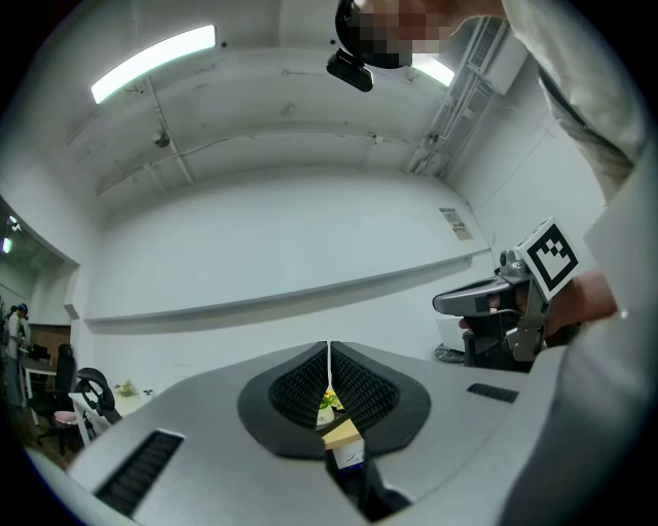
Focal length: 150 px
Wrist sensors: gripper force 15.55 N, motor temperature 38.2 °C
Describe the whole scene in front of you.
You are in a room with white walls and a white ceiling that has pipes and bright lights. Your grey gripper with black textured fingers fills the lower part of the view, and a person on the right holds a device with a square black-and-white marker. On the far left, another person stands in the background near a desk and office chairs.

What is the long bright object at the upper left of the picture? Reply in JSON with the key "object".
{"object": "ceiling light"}

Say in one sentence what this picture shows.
A fisheye view past a grey gripper with black textured fingers shows a white-walled room, with a person at the right holding a device that carries a black-and-white marker.

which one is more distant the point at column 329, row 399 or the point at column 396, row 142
The point at column 396, row 142.

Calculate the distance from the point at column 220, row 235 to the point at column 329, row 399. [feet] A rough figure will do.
5 feet.

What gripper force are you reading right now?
15.55 N

